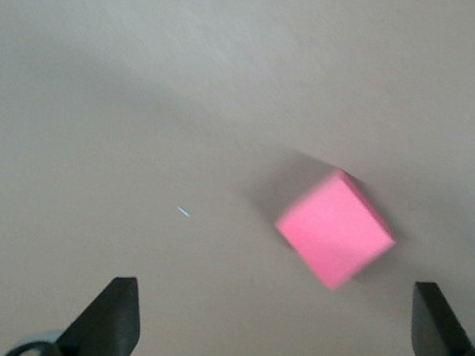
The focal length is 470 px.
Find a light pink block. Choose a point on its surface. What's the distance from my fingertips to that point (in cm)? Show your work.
Where the fingertips would meet: pixel (276, 305), depth ≈ 16.4 cm
Light pink block: pixel (332, 226), depth ≈ 34.0 cm
Forward = object depth - fingertip depth = 34.0 - 16.4 = 17.6 cm
Right of the fingertips ≈ 3.0 cm
Down from the fingertips ≈ 0.9 cm
Distance = sqrt(forward^2 + right^2 + down^2) = sqrt(17.6^2 + 3.0^2 + 0.9^2) = 17.9 cm
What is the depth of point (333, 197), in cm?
33.9
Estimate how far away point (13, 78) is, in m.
0.409
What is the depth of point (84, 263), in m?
0.415
